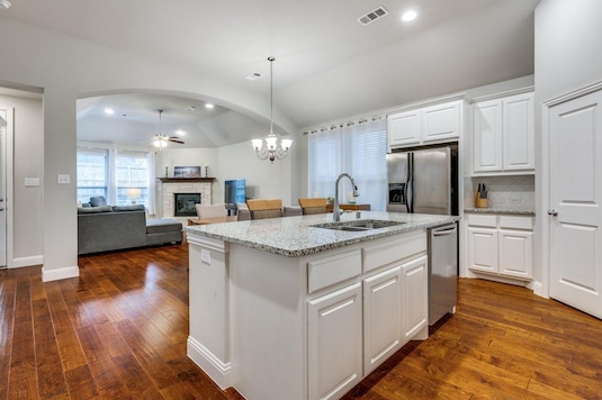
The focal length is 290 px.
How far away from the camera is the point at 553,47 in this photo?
2.91 meters

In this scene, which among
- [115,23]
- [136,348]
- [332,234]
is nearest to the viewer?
[332,234]

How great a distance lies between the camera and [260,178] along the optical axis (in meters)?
7.89

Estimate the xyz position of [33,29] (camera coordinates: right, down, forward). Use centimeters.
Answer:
(-318, -203, 341)

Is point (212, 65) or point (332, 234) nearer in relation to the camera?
point (332, 234)

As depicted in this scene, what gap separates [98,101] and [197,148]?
3653 millimetres

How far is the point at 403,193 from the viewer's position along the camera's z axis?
440cm

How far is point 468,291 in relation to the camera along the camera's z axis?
3364mm

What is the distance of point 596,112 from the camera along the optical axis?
2.52 metres

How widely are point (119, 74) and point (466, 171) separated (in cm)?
492

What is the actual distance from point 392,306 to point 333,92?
4286 mm

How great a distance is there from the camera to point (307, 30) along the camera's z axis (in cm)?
353

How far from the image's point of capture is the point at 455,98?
3869 mm

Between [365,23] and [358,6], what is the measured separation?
37cm

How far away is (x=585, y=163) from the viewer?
2.65 metres

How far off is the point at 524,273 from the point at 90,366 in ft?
13.8

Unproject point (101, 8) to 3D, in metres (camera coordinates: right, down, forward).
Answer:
(-2.14, -2.07, 3.08)

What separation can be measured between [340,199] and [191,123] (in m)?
5.37

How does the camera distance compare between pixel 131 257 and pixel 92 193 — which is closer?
pixel 131 257

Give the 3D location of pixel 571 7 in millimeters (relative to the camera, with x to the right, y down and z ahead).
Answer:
(2498, -1790, 2662)

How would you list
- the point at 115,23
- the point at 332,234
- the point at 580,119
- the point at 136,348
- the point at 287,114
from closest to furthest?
the point at 332,234
the point at 136,348
the point at 580,119
the point at 115,23
the point at 287,114

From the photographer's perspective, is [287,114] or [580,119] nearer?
[580,119]

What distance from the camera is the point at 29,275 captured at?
396 centimetres
